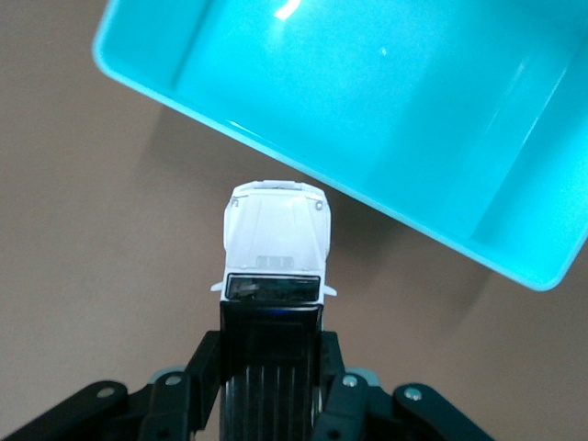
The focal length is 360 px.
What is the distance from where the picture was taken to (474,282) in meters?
0.33

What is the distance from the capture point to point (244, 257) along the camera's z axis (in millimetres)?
157

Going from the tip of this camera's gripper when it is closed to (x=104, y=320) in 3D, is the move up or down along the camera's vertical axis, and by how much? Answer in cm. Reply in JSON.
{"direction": "down", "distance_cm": 3.0}

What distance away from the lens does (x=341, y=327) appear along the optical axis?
0.33 meters

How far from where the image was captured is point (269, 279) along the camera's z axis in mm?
151

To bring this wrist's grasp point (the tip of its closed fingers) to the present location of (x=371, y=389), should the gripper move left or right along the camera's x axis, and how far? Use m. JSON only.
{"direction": "right", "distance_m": 0.036}

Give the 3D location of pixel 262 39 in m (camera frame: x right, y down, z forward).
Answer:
(-0.028, -0.152, 0.293)

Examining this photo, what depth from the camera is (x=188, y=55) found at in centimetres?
29.1

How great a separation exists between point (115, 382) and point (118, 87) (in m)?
0.26

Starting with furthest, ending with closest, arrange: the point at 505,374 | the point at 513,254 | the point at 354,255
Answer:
the point at 505,374 > the point at 354,255 > the point at 513,254

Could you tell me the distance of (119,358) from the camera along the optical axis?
328mm

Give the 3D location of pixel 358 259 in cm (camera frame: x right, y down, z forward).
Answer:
(5.7, 3.4, 32.4)

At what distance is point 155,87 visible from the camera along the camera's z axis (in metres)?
0.27

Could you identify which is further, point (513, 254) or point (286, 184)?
point (513, 254)

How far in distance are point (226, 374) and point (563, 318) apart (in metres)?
0.35

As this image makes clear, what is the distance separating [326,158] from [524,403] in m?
0.32

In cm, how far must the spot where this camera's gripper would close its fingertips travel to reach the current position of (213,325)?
18.0

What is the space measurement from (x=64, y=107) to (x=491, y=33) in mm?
365

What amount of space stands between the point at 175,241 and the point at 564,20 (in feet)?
1.26

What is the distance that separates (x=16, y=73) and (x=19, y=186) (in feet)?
0.30

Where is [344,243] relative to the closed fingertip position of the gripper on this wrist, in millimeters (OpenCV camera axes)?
(55, -41, 157)

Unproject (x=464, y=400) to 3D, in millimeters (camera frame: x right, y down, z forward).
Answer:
(167, 177, 349)

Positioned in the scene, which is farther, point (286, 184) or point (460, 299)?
point (460, 299)

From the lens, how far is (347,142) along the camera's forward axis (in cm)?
30.9

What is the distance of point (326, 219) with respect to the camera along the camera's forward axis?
16.5cm

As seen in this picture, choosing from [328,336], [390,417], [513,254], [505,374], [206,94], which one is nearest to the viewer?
[390,417]

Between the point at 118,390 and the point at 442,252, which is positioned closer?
the point at 118,390
